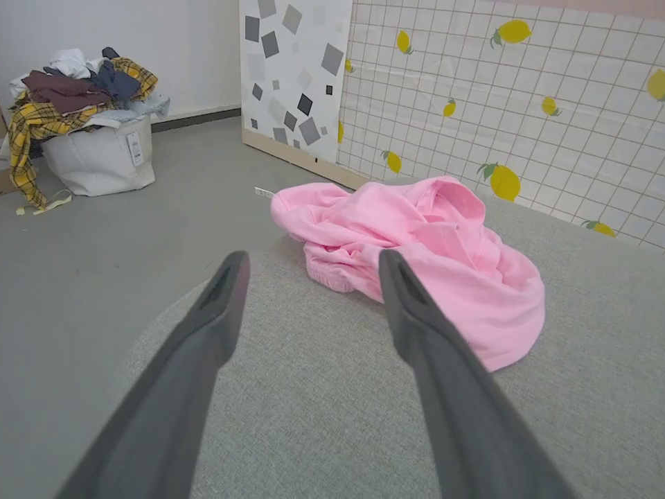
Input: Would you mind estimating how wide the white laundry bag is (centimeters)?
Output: 22.7 centimetres
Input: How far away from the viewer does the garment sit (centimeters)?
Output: 27.9 centimetres
